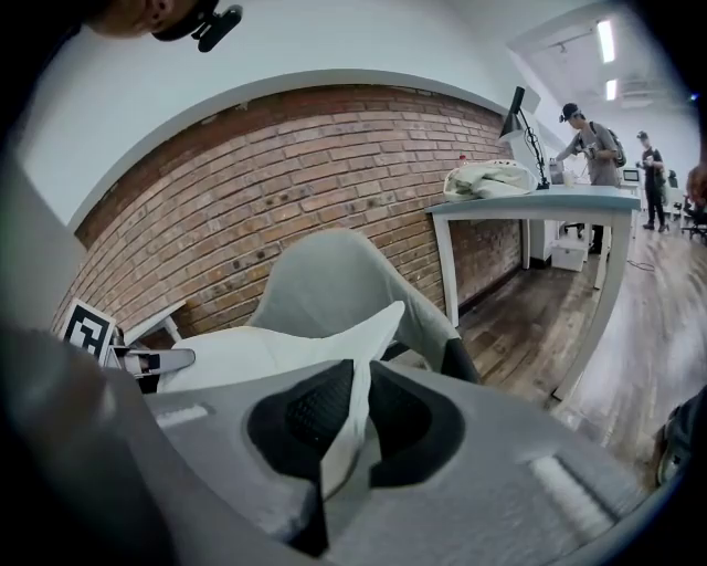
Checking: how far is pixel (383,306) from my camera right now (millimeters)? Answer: 338 millimeters
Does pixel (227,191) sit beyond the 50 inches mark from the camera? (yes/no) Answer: No
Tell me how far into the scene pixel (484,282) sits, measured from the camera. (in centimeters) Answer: 107.3 centimeters
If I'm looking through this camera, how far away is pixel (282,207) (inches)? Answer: 23.5 inches
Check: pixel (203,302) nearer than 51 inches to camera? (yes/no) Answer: Yes
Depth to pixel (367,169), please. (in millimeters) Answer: 660 millimeters
